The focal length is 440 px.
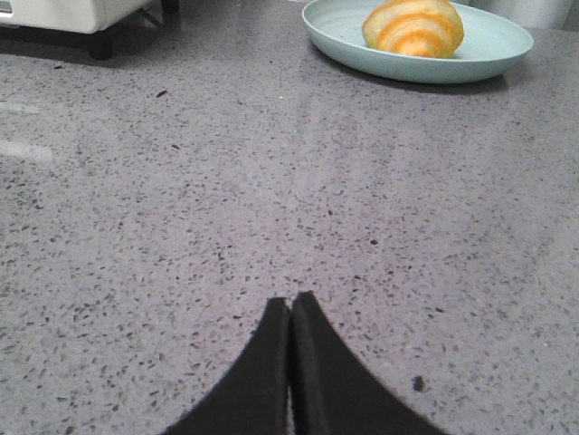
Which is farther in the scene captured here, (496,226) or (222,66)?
(222,66)

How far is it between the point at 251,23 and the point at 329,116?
214 mm

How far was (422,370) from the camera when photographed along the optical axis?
6.08 inches

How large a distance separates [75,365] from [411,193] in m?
0.174

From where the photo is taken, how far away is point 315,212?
0.220 m

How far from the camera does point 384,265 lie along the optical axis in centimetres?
19.4

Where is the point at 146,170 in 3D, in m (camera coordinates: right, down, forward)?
(-0.079, -0.020, 0.238)

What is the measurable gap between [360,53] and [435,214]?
166 mm

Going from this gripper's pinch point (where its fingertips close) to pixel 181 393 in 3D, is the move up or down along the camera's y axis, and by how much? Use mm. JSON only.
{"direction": "down", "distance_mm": 27}

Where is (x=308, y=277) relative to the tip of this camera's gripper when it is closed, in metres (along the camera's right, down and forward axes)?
(0.006, -0.003, 0.068)

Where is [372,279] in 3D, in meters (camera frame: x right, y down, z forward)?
(0.033, 0.030, 0.187)

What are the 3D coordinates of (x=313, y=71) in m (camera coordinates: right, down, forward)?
(0.017, -0.113, 0.368)

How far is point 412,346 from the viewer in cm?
16.2

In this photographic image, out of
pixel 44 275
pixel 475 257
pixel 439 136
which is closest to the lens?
pixel 44 275

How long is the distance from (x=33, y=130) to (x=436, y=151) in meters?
0.242

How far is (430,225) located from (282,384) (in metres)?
0.161

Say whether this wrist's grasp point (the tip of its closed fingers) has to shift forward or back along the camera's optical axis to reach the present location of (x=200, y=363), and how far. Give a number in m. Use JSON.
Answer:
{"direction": "forward", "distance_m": 0.033}

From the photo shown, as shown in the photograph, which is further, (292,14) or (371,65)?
(292,14)

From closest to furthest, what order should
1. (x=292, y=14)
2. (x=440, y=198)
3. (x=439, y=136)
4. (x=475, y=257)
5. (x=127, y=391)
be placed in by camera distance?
(x=127, y=391)
(x=475, y=257)
(x=440, y=198)
(x=439, y=136)
(x=292, y=14)

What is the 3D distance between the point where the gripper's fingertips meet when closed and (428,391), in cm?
6.1

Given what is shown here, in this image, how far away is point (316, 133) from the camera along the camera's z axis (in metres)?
0.284

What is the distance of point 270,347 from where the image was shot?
0.086 metres

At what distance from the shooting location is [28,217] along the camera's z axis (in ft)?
0.664

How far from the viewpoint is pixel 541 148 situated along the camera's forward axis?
0.288m

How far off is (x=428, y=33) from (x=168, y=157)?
8.85 inches

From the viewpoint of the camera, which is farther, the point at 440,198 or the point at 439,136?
the point at 439,136

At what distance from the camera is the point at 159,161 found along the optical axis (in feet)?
0.807
